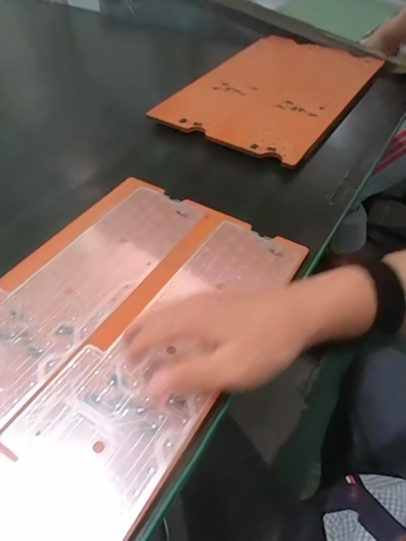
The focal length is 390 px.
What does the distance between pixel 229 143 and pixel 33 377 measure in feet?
1.421

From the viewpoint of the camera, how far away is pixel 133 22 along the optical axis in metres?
1.216

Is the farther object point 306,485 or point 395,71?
point 306,485

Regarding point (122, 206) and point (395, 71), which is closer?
point (122, 206)

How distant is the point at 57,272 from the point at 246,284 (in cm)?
21.5

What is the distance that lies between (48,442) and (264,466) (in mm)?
374

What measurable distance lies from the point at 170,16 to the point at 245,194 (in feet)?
2.072

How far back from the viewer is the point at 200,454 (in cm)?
33.5

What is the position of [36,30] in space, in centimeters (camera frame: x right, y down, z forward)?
(-81.3, -117.7, 192.4)

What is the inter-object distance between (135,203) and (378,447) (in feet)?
1.777

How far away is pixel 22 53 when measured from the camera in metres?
2.041

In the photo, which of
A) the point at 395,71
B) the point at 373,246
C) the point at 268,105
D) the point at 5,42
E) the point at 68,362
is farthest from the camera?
the point at 5,42

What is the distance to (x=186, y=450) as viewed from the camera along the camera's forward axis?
0.330m

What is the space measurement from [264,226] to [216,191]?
0.147m

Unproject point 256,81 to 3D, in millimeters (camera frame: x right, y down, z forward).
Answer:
(98, -349, 724)

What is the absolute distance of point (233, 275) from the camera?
44.7 centimetres

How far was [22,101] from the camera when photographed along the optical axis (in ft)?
7.563

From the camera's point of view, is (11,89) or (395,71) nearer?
(395,71)

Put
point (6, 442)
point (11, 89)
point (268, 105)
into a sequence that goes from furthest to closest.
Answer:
point (11, 89) → point (268, 105) → point (6, 442)

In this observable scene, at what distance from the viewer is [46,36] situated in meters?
1.943

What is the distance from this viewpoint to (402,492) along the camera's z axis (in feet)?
1.253

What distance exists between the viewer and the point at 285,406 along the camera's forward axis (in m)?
1.131

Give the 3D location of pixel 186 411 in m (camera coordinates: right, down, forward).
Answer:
(-0.014, 0.122, 0.341)
